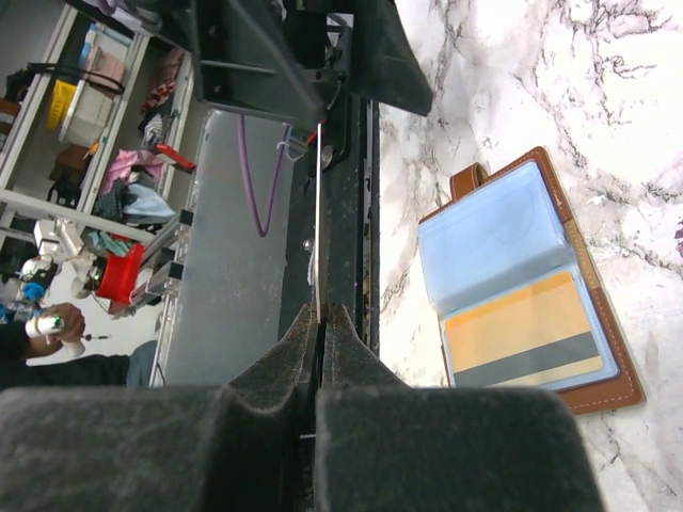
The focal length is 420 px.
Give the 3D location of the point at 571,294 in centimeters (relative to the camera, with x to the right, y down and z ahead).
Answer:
(12.0, 1.9, 22.0)

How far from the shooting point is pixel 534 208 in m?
0.24

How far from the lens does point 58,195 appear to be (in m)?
2.04

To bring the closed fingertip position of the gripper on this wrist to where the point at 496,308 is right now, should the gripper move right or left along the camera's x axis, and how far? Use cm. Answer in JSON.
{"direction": "right", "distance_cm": 9.7}

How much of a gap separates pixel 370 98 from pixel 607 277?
0.19 metres

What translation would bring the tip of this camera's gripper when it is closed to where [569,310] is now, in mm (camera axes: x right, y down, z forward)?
(123, 8, 69)

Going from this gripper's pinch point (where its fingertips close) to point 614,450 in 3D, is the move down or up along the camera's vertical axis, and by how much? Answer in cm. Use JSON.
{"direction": "down", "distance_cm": 7.0}

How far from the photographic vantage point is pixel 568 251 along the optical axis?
0.23m

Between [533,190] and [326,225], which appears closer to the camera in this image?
[533,190]

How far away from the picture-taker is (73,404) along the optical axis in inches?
1.31

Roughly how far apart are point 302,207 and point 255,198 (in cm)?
15.4

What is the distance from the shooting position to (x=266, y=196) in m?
0.59

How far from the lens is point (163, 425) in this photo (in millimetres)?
32

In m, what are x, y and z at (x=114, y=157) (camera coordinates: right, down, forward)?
(-1.158, -0.512, 2.086)

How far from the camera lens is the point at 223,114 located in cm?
89.2

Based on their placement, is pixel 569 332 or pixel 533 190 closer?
pixel 569 332

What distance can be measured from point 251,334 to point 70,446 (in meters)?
0.50

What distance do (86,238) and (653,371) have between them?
92.02 inches

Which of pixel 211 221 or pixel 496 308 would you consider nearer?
pixel 496 308

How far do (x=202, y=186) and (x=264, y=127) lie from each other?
261 mm

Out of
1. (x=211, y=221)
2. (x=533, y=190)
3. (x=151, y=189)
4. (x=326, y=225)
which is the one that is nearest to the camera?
(x=533, y=190)

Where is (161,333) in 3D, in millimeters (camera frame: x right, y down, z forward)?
(-354, 144, 805)

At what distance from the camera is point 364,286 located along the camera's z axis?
0.38 metres

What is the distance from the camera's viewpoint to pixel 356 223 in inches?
16.05

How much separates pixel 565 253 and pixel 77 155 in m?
2.47

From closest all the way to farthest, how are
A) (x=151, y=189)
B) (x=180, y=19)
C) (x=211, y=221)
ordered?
(x=180, y=19)
(x=211, y=221)
(x=151, y=189)

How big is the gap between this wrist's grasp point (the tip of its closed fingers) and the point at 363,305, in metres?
0.22
